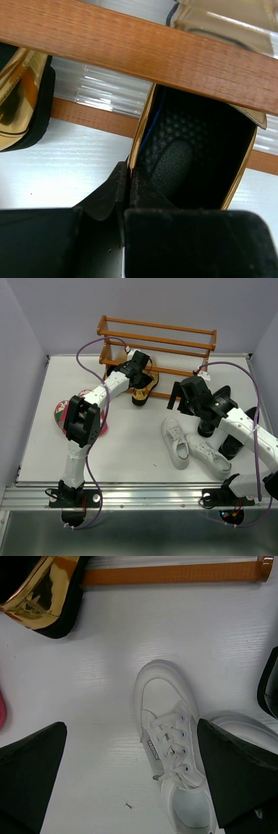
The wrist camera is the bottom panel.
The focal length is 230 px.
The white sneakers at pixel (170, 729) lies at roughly 273 millimeters from the camera.
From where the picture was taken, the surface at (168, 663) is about 319 millimeters away.
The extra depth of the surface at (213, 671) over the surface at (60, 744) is 176 millimeters.
